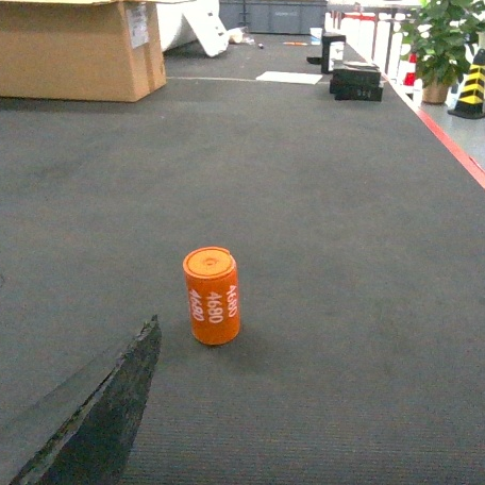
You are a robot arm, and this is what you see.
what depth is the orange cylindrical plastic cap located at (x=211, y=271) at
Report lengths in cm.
Somewhere near 35.6 centimetres.
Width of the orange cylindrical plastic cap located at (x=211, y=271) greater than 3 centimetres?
Yep
